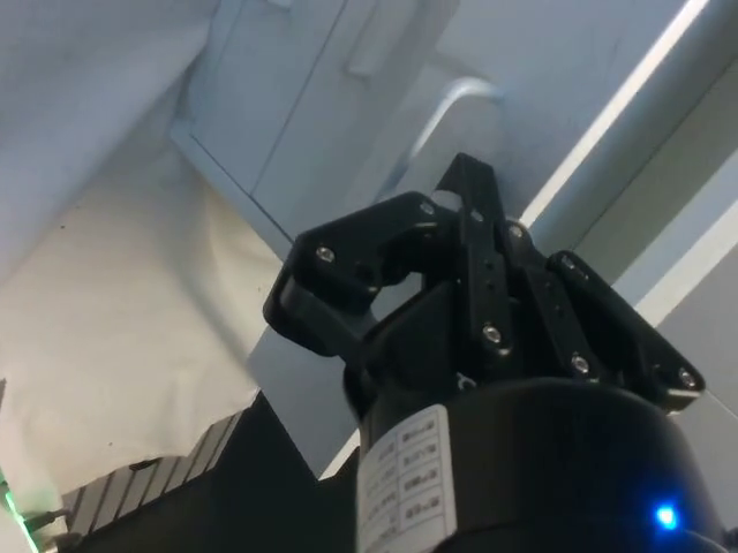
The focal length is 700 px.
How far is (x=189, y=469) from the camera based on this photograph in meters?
1.107

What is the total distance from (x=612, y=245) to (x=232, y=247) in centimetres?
45.2

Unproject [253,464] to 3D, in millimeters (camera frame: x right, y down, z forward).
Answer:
(-193, 288, 1150)

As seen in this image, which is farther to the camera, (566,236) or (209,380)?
(209,380)

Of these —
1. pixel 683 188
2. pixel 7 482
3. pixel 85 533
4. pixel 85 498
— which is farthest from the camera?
pixel 85 533

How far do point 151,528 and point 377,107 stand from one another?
0.882m

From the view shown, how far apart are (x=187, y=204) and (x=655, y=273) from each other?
0.421 meters

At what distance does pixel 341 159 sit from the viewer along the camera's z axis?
45.2 cm

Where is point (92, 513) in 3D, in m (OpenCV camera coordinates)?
(-0.382, 0.308, 0.970)

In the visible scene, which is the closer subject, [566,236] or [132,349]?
[566,236]

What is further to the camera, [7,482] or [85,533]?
[85,533]

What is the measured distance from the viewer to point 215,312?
0.791 meters

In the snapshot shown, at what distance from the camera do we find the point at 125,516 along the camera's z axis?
1055 millimetres

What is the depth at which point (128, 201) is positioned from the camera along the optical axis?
22.57 inches

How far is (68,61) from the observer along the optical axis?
437mm

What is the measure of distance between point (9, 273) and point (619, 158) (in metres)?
0.427

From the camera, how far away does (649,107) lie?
323mm

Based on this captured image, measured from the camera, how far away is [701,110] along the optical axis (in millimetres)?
315

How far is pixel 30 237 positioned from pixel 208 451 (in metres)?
0.666

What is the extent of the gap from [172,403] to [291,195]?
18.84 inches

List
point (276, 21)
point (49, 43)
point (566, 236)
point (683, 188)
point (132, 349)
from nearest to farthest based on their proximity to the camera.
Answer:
point (683, 188) → point (566, 236) → point (49, 43) → point (276, 21) → point (132, 349)

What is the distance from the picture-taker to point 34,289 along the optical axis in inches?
22.37

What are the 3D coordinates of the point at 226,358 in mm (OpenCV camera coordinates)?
(-185, 90, 898)
